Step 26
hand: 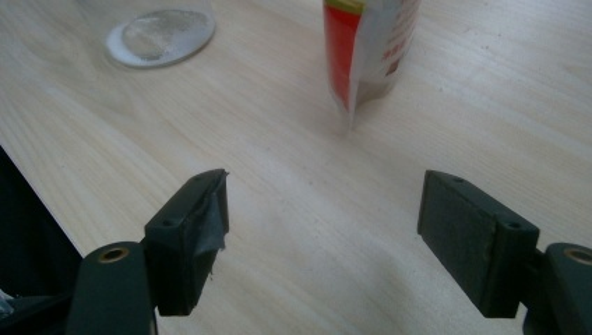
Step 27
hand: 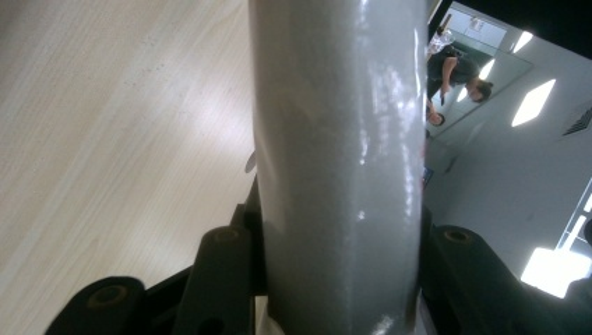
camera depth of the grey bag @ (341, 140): 5.7cm
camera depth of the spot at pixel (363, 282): 6.3cm
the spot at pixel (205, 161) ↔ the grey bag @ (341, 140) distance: 32.6cm
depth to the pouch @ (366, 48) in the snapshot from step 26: 12.8cm
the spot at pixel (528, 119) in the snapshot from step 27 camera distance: 288.6cm
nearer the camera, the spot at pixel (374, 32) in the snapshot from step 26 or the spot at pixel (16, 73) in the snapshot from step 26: The spot at pixel (374, 32) in the snapshot from step 26
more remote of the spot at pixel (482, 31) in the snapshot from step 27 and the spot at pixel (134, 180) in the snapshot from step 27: The spot at pixel (482, 31) in the snapshot from step 27
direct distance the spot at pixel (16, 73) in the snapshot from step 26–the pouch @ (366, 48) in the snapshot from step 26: 23.8cm
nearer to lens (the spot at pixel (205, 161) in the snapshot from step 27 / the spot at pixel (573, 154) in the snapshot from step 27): The spot at pixel (205, 161) in the snapshot from step 27
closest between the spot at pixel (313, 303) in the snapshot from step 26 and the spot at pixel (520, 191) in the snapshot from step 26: The spot at pixel (313, 303) in the snapshot from step 26
